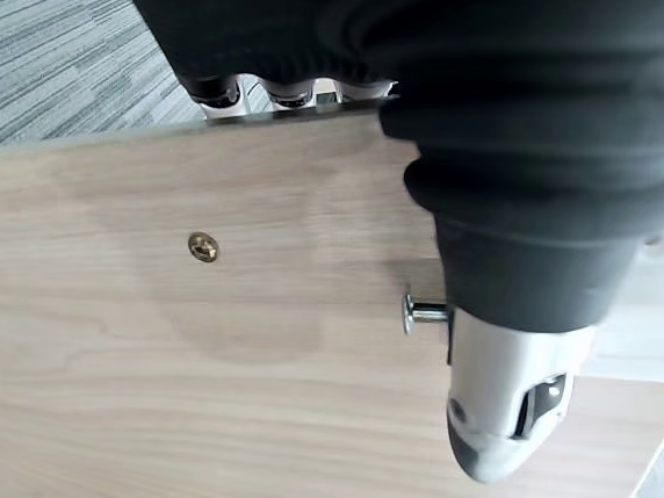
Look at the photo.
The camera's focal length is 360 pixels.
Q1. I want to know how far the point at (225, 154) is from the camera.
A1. about 3.5 inches

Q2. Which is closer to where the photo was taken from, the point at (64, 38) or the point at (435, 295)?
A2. the point at (435, 295)

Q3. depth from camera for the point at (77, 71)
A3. about 33.3 inches

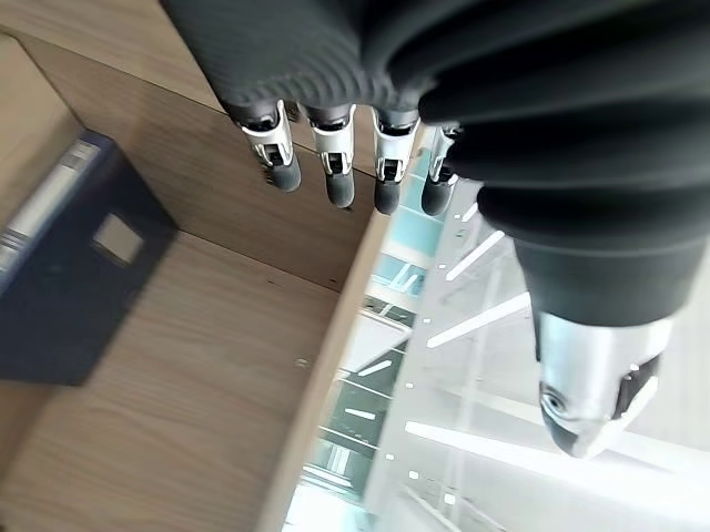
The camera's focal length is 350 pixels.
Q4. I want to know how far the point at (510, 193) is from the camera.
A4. about 2.8 inches

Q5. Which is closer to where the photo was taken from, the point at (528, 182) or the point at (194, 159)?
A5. the point at (528, 182)

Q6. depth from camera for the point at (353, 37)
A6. about 2.4 inches

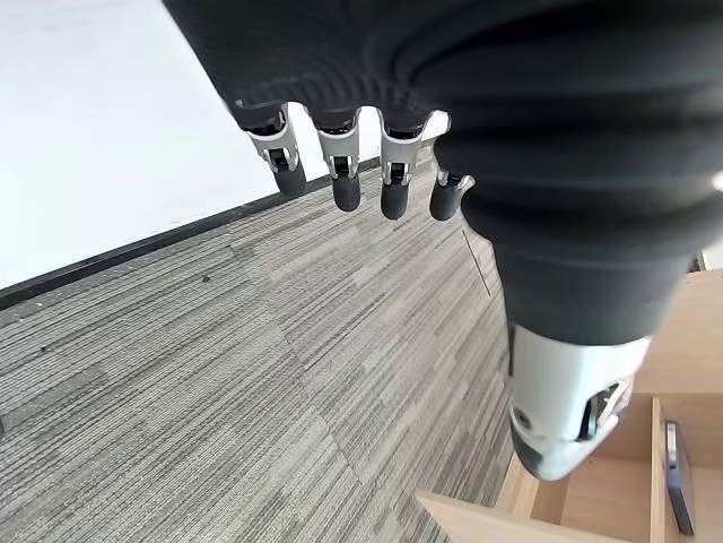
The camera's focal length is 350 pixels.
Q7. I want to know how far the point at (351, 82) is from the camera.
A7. about 2.8 inches

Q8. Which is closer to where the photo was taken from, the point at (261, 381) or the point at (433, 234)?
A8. the point at (261, 381)

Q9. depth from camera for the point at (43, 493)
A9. about 17.1 inches

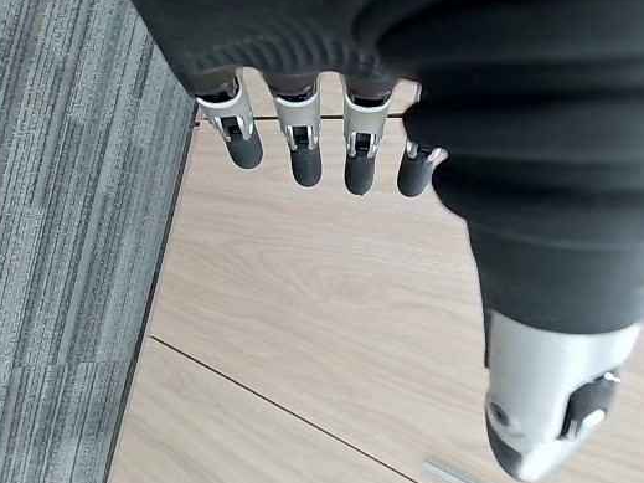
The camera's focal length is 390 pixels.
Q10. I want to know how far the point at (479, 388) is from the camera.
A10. about 15.7 inches

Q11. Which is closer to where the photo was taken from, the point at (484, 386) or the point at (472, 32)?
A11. the point at (472, 32)

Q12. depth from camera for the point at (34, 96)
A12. about 22.9 inches

